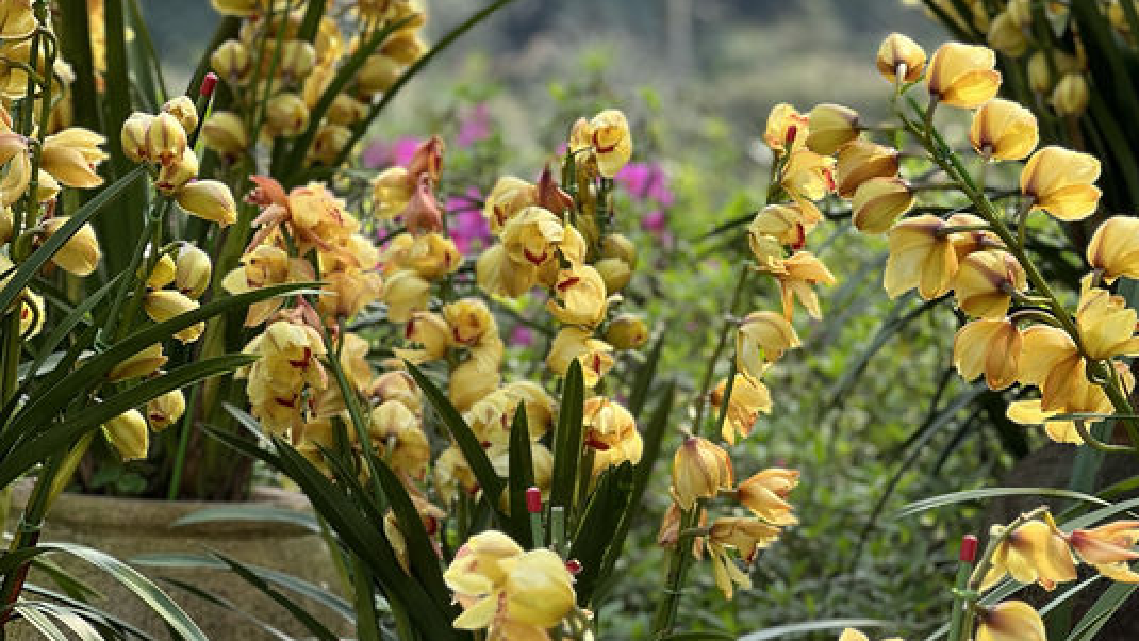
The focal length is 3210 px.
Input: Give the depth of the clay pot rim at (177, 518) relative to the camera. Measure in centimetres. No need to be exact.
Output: Roughly 277 cm
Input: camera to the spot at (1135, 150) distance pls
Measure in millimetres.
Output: Roughly 2990 mm
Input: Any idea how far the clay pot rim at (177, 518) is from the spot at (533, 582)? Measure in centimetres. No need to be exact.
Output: Roughly 124 cm
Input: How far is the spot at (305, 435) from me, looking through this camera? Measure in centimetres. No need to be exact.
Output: Roughly 225 cm
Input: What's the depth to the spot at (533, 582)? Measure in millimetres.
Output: Roughly 1576 mm
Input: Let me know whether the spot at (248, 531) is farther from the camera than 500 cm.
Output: No
